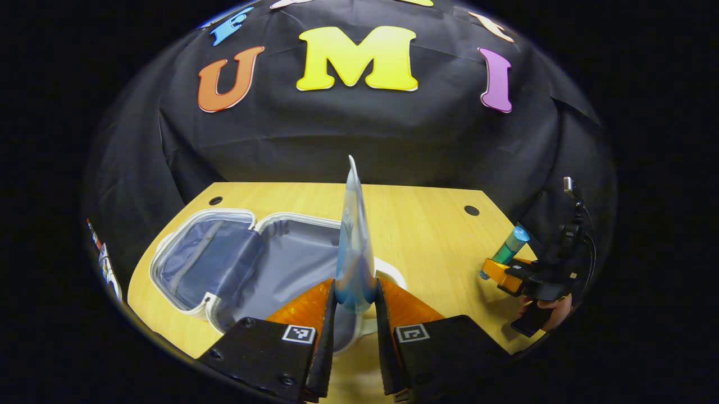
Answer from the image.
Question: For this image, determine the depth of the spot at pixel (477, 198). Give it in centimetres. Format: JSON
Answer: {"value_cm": 54.3}

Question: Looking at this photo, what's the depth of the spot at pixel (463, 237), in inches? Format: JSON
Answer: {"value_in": 15.3}

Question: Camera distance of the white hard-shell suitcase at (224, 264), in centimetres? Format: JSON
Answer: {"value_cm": 21.5}

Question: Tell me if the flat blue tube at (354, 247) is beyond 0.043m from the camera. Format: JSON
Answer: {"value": true}

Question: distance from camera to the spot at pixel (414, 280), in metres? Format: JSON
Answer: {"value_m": 0.294}

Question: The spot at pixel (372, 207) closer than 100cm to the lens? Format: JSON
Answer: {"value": true}

